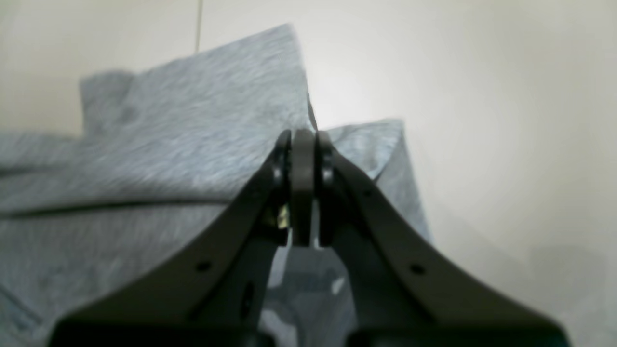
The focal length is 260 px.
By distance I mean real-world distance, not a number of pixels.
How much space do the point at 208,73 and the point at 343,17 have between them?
0.102 meters

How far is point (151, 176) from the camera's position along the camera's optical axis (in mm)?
172

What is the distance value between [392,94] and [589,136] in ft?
0.436

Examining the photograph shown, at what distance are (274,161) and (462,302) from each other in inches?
2.72

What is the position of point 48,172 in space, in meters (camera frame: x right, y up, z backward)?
(-0.183, 0.001, -0.182)

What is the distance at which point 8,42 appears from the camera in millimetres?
201

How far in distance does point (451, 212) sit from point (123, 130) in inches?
9.14

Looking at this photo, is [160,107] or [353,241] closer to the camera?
[353,241]

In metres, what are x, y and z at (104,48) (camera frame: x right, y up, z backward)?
(-0.154, 0.093, -0.195)

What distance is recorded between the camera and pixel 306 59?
7.30 inches

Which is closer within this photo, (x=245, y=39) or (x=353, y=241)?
(x=353, y=241)

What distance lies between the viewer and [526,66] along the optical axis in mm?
175

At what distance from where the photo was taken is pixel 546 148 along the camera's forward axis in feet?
0.573

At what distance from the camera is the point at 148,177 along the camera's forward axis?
172mm

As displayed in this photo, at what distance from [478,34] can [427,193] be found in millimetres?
112

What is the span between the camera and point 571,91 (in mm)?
173

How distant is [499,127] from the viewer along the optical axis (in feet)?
0.580

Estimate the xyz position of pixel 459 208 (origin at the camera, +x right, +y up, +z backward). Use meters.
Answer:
(0.102, -0.024, -0.179)

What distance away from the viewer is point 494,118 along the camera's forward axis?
177 millimetres

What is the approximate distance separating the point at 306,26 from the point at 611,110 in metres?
0.212
